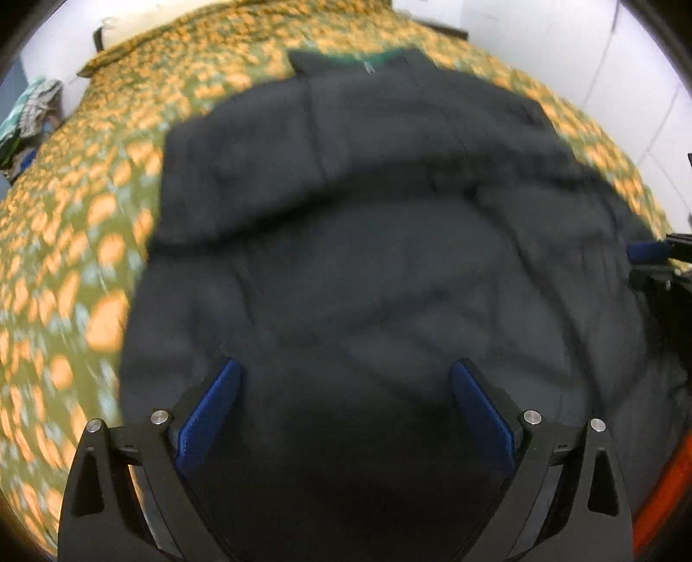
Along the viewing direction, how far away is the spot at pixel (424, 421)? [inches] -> It's roughly 4.1 inches from the lens.
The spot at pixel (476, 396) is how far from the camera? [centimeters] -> It's roughly 8.3 centimeters from the lens.
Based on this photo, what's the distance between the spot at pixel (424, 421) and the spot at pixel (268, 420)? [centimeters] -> Approximately 7.1 centimeters.
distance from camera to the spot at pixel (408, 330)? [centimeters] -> Its depth is about 12.6 centimeters.
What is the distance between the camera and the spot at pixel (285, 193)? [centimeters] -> I'd estimate 14.8 centimeters.
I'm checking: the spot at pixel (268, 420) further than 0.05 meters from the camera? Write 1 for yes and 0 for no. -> 1
